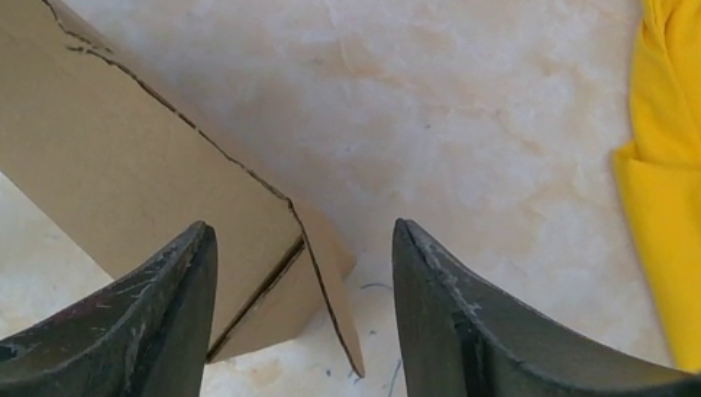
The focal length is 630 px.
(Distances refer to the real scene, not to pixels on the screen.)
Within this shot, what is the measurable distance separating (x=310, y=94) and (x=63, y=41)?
207 mm

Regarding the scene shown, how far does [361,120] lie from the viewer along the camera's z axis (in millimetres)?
414

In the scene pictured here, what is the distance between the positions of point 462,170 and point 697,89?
0.153 m

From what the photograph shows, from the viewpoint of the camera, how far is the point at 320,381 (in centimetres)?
38.2

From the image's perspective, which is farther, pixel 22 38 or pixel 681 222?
pixel 681 222

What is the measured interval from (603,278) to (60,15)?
33.0cm

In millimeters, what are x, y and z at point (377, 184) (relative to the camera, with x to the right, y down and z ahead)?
(17, -9, 405)

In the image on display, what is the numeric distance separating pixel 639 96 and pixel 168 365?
37.4cm

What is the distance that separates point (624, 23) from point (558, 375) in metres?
0.415

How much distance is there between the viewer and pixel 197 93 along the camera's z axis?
1.385 feet

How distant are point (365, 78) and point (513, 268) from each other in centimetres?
15.5

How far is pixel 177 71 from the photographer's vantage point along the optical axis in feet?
1.397

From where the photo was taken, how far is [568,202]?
0.399 meters

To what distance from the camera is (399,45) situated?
0.424 meters

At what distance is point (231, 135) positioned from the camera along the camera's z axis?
1.362ft

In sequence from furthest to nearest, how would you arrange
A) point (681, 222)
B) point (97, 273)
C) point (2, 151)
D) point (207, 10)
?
point (207, 10), point (97, 273), point (681, 222), point (2, 151)

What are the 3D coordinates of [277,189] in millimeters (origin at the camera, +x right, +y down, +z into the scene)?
(-25, -3, 209)

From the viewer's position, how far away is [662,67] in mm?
378

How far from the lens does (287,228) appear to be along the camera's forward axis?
210 mm

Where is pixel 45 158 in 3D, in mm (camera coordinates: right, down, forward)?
(-112, -15, 224)

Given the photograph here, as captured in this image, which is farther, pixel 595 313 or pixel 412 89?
pixel 412 89

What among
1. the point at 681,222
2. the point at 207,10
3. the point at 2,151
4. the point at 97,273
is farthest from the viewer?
the point at 207,10
